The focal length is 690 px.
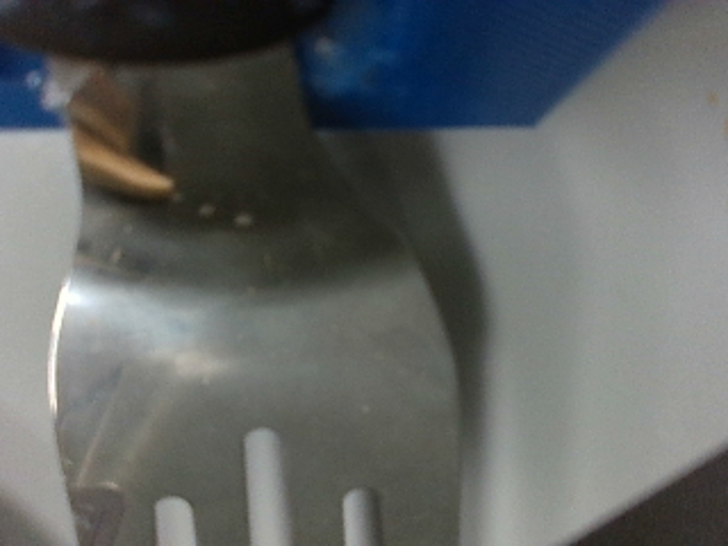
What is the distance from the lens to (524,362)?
9.7 cm

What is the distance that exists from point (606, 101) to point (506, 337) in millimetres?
33

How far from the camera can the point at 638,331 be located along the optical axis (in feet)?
0.313

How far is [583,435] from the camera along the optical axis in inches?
4.01

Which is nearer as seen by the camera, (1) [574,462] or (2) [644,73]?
(2) [644,73]

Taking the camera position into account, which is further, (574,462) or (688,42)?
(574,462)

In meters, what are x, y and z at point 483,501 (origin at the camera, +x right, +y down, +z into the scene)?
(0.016, 0.035, 0.106)

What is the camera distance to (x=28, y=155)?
8.1 centimetres

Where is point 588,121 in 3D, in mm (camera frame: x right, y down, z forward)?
(26, -18, 84)

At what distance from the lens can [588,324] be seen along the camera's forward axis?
0.310ft

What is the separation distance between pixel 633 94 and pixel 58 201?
0.070 meters

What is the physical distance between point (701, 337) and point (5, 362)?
9.4 cm

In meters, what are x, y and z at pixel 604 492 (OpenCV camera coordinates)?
(0.035, 0.034, 0.106)

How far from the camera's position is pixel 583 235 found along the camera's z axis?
89mm

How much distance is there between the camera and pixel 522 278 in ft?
0.302

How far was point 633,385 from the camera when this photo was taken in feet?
0.324

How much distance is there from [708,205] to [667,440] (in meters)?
0.036

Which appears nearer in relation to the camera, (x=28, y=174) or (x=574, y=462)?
(x=28, y=174)

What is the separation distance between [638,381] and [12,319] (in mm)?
85

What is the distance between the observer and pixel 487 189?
8.8cm
